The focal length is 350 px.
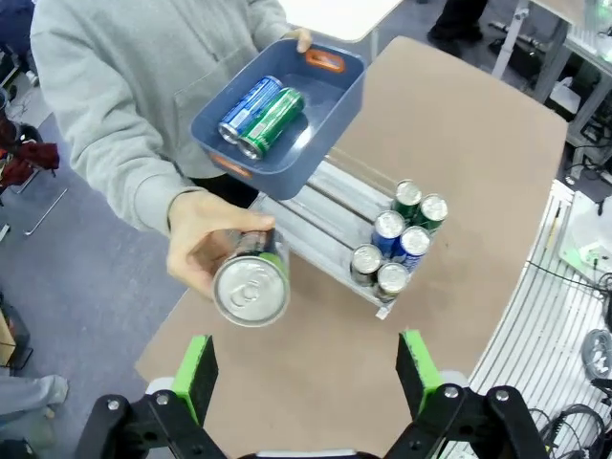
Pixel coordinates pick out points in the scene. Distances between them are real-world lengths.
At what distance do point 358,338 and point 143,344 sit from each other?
4.471 ft

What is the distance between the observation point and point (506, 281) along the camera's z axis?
0.654m

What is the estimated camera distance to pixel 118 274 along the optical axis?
5.657 feet

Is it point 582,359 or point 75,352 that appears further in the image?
point 75,352

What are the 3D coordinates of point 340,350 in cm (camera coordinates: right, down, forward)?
(6.6, 23.2, 64.8)

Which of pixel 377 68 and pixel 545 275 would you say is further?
pixel 377 68

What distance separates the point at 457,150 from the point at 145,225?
71.2cm

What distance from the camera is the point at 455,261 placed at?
26.89 inches

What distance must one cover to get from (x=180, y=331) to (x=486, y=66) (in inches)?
97.39

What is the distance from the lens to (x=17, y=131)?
5.149 feet

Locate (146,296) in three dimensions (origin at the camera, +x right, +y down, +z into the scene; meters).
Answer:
(-0.847, 0.341, 1.663)

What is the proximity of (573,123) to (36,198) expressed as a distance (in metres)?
3.628

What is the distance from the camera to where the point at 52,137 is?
7.299ft

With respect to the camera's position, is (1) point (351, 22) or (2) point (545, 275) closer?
(2) point (545, 275)

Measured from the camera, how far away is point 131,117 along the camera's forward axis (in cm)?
45.7

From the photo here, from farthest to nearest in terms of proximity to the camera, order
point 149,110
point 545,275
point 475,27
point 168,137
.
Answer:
point 475,27
point 545,275
point 168,137
point 149,110

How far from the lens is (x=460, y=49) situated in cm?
209.5

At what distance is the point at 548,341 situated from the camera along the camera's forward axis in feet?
2.327

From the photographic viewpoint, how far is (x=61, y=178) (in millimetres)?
2037

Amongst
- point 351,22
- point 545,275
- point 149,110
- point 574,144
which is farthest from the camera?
point 574,144

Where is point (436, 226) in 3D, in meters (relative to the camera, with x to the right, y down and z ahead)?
(0.235, -0.011, 0.598)

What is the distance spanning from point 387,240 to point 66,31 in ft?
2.086

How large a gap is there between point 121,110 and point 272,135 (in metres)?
0.247
